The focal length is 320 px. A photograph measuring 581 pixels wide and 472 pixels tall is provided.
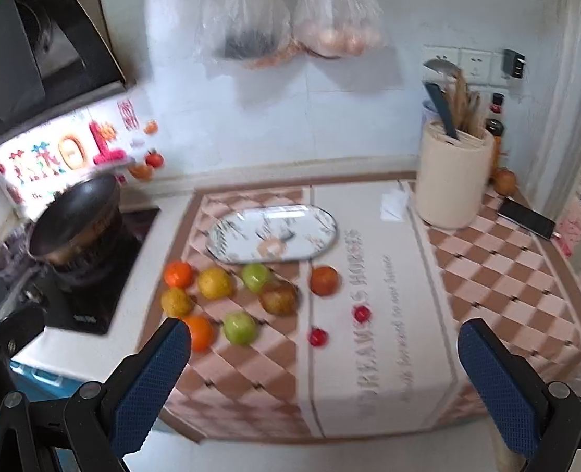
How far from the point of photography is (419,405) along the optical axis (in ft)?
1.54

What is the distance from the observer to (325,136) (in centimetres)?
76.8

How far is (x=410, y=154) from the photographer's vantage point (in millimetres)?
785

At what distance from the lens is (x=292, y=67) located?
0.65 metres

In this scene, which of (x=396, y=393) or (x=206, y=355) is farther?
(x=206, y=355)

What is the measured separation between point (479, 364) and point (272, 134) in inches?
29.62

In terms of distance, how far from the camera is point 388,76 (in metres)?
0.64

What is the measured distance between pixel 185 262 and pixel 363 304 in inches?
14.31

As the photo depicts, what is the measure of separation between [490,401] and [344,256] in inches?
22.17

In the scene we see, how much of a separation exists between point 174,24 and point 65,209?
56.8 centimetres

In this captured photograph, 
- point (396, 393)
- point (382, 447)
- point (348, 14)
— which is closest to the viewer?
point (396, 393)

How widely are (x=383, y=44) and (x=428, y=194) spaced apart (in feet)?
1.05

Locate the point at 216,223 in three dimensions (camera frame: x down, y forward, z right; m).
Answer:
(-0.028, 0.722, -0.169)

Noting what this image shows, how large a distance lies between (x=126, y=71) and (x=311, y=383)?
785 mm

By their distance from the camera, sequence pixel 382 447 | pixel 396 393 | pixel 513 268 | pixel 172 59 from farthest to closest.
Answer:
pixel 382 447, pixel 172 59, pixel 513 268, pixel 396 393

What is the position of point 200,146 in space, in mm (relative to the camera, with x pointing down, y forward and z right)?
(-232, 799, -238)

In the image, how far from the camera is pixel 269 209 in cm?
73.5

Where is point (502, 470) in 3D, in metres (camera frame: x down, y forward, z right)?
(0.931, 0.790, 0.785)

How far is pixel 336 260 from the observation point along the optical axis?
633mm

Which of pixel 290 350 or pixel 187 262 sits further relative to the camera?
pixel 187 262

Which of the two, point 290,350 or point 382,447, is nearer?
point 290,350

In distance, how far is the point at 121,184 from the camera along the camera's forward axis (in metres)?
0.89

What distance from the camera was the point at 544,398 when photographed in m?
0.06
